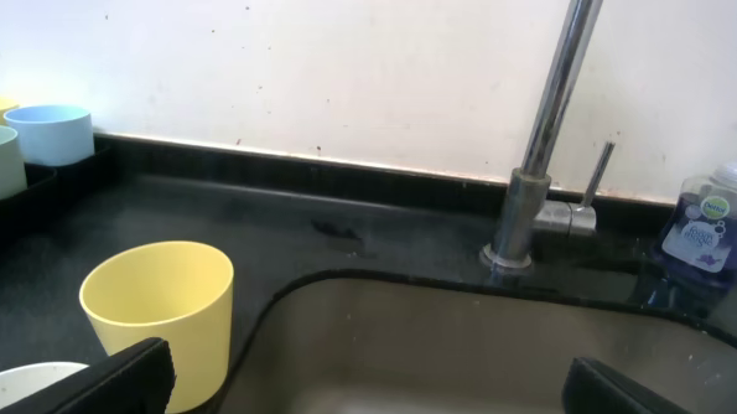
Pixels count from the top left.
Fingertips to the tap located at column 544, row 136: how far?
about 0.330 m
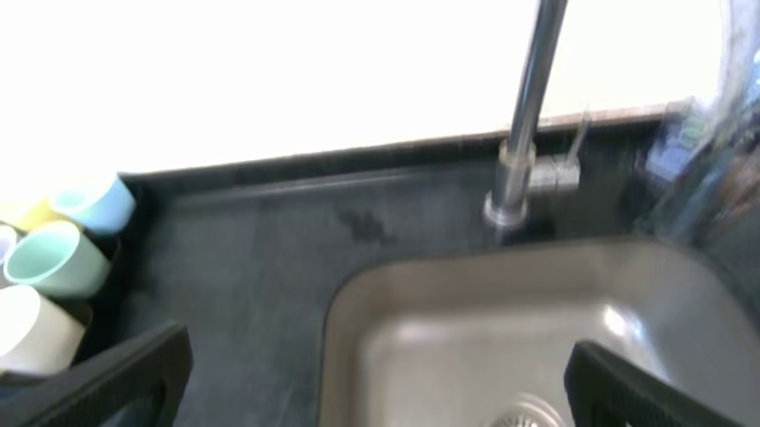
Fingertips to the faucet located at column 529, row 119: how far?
about 0.327 m
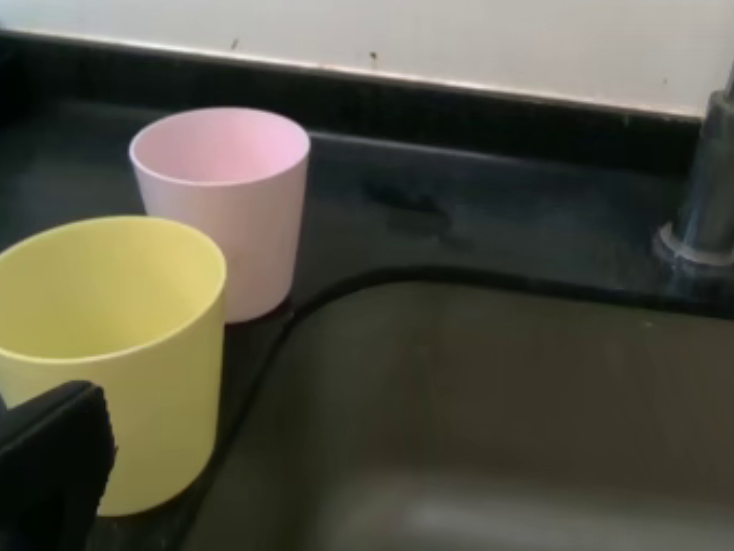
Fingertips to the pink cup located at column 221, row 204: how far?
about 0.219 m
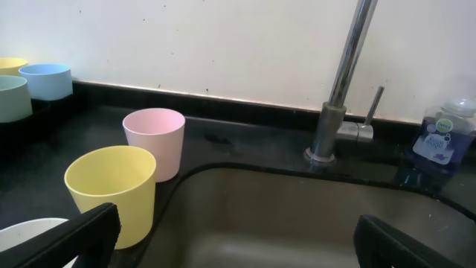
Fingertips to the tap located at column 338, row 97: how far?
about 0.333 m
